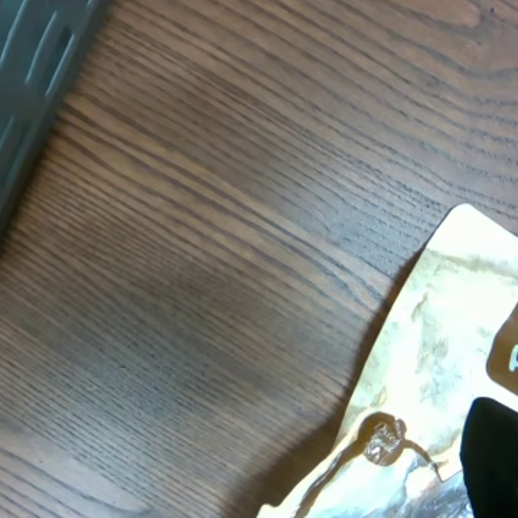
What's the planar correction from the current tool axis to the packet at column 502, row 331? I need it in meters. To line the gripper up with the packet at column 502, row 331 in its own frame, it should move 0.128m to the right and 0.044m down.
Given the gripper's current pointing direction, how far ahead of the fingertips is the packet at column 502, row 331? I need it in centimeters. To be level with the packet at column 502, row 331, the gripper must still advance 9.6cm.
